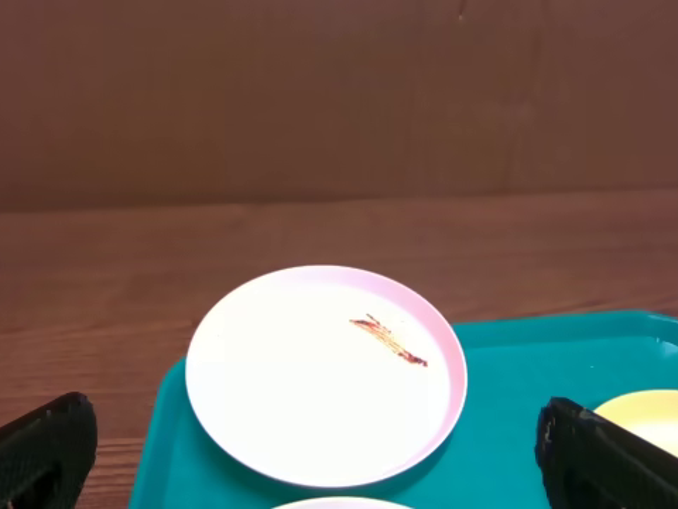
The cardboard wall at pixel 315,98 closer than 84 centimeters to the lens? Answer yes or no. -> Yes.
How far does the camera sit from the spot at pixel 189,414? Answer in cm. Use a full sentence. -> The depth of the spot at pixel 189,414 is 29.3 centimeters.
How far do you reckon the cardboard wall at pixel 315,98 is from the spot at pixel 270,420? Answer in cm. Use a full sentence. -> The 3D distance between the cardboard wall at pixel 315,98 and the spot at pixel 270,420 comes to 39.6 centimeters.
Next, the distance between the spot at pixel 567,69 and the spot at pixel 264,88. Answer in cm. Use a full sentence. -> Measured point to point, the spot at pixel 567,69 and the spot at pixel 264,88 are 36.7 centimeters apart.
